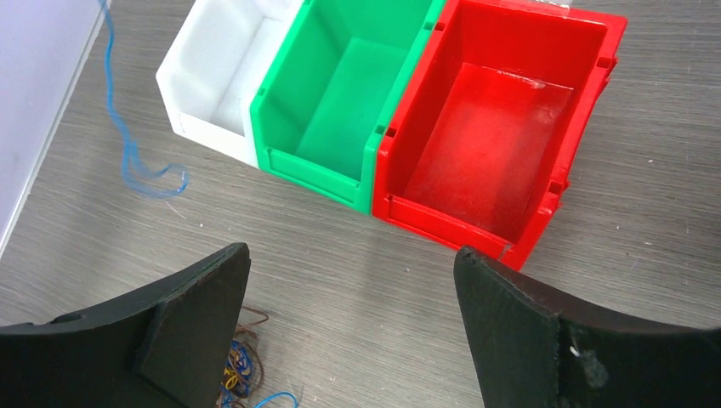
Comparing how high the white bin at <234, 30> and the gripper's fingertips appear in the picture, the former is higher.
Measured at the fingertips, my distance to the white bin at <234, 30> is 13.9 in.
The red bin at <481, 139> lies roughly 8.7 in from the fingertips.
